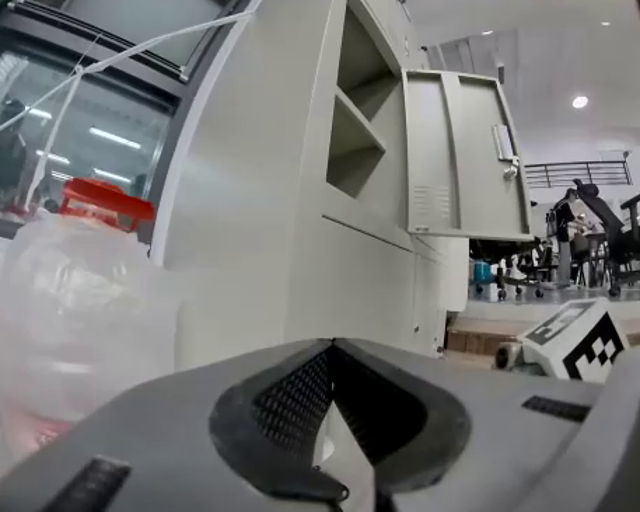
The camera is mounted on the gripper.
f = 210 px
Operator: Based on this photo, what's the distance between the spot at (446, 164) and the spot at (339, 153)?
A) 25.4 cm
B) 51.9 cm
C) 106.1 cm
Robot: A) 25.4 cm
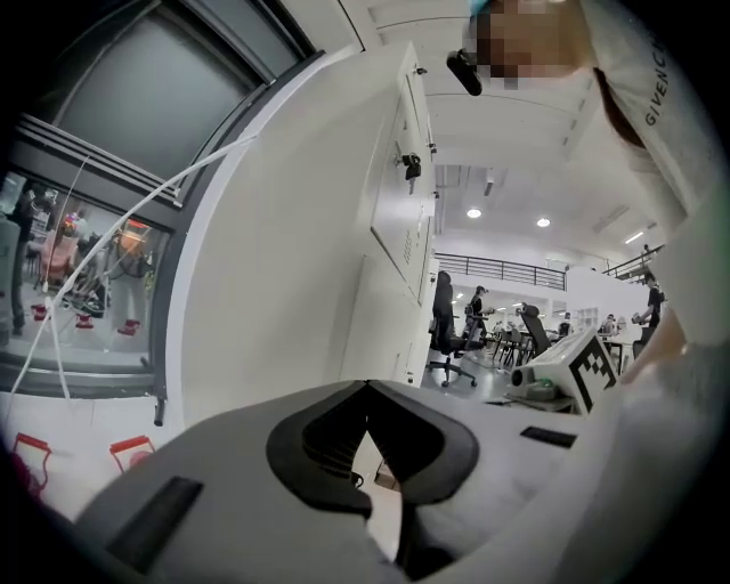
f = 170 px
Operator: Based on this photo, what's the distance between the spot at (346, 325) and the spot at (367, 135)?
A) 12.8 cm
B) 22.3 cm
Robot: B) 22.3 cm
